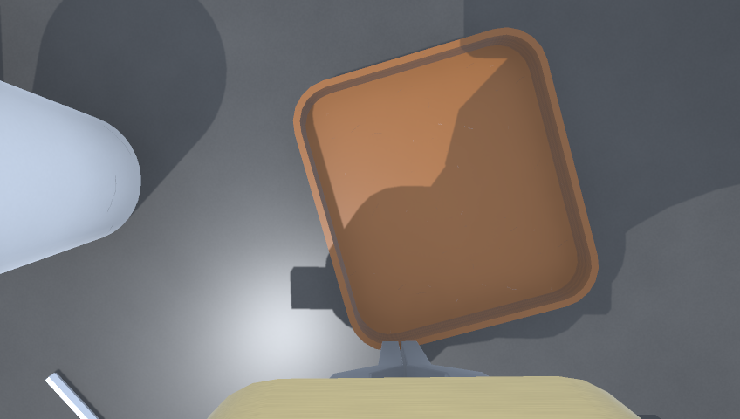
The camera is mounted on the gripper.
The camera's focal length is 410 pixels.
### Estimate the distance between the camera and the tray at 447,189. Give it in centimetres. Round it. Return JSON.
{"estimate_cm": 15}

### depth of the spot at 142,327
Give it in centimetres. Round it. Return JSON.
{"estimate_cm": 16}

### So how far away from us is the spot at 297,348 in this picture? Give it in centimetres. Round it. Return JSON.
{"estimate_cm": 16}

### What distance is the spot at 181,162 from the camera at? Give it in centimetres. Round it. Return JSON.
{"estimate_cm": 15}

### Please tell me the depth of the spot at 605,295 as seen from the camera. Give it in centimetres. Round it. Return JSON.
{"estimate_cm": 15}

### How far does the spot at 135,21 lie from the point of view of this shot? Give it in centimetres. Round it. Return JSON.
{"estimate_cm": 15}

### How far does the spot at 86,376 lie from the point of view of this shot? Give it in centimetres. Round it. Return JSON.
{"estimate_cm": 16}

